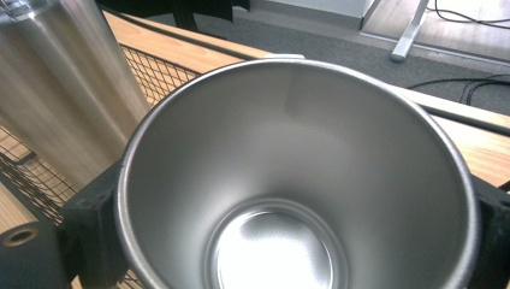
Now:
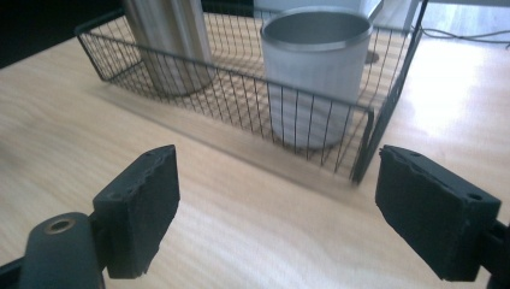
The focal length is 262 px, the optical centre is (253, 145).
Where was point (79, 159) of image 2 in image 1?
out of view
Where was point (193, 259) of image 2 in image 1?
out of view
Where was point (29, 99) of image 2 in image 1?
out of view
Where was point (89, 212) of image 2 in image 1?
out of view
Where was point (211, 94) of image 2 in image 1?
hidden
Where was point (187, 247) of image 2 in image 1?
out of view
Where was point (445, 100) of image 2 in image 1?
out of view
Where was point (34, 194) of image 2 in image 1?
out of view
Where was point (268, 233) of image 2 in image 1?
out of view
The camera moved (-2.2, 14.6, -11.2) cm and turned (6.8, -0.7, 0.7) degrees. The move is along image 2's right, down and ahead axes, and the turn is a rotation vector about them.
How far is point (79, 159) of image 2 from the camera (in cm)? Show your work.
Same point in image 1: out of view, so can't triangulate
Depth ≈ 27.5 cm
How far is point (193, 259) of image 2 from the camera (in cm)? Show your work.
Same point in image 1: out of view, so can't triangulate
Depth ≈ 18.8 cm
